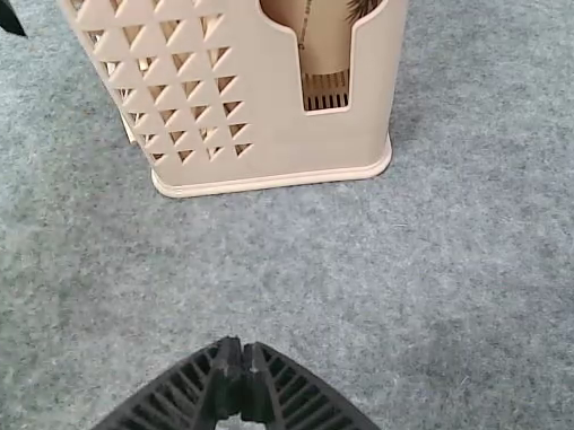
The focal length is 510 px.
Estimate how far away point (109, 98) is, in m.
0.350
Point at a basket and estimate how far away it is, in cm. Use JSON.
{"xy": [272, 113], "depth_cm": 25.0}
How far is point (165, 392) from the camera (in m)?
0.107
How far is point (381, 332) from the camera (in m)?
0.256
